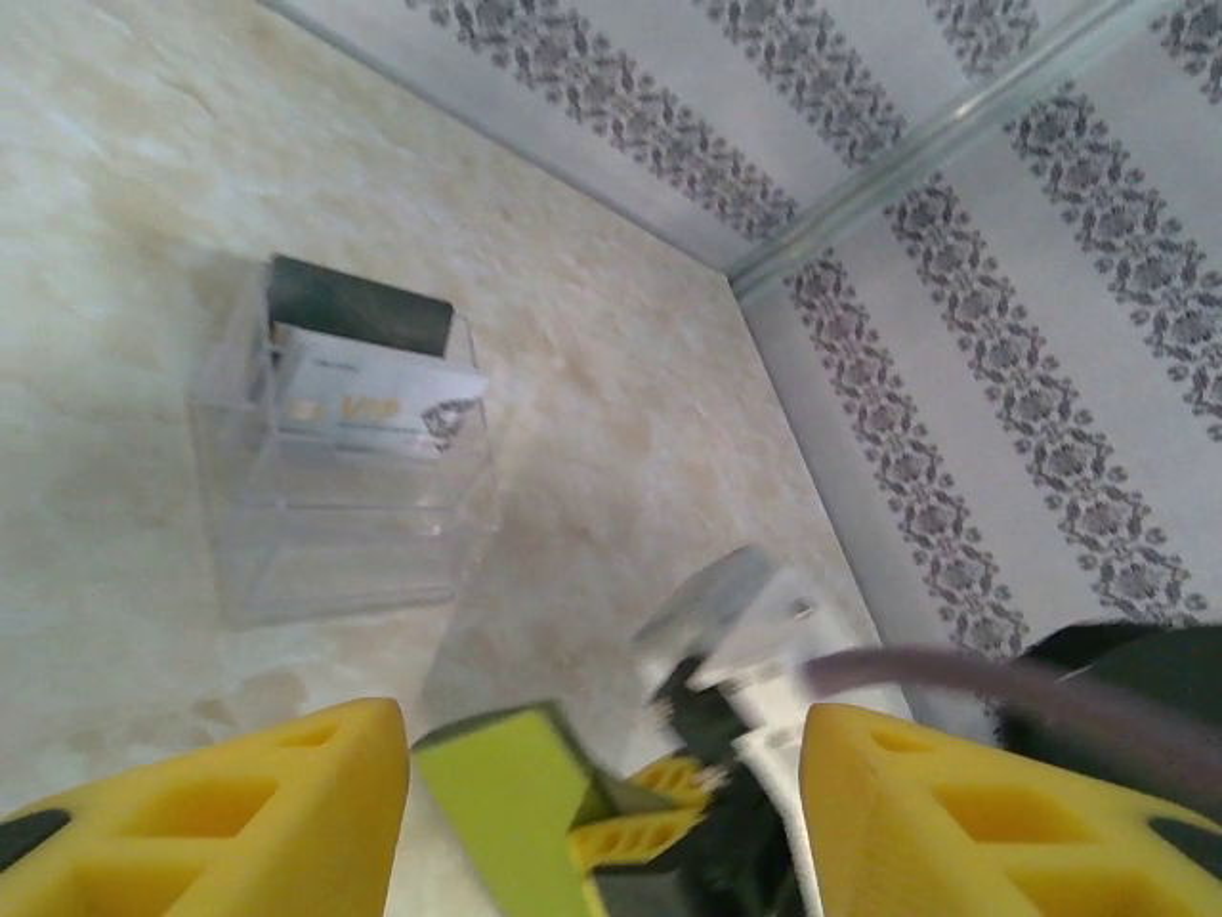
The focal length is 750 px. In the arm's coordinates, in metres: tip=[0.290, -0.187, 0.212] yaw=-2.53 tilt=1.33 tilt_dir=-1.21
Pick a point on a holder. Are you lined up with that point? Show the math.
Holder: at (497, 793)
Going straight down, the gripper lands: below the picture
Error right in the picture ≈ 0.105 m
Error up in the picture ≈ 0.059 m
Picture right, in the arm's axes = (cos(yaw), sin(yaw)) = (cos(-2.53), sin(-2.53)) = (-0.819, -0.574)
Picture up, in the arm's axes = (-sin(yaw), cos(yaw)) = (0.574, -0.819)
Move = error right · picture right + error up · picture up = 0.105 · (-0.819, -0.574) + 0.059 · (0.574, -0.819) = (-0.052, -0.109) m
Goal = tip + move = (0.290, -0.187) + (-0.052, -0.109) = (0.238, -0.296) m
Length of the move = √((-0.052)² + (-0.109)²) = 0.121 m
Lined up (within 0.02 m)? 0.121 ≥ 0.02, so no
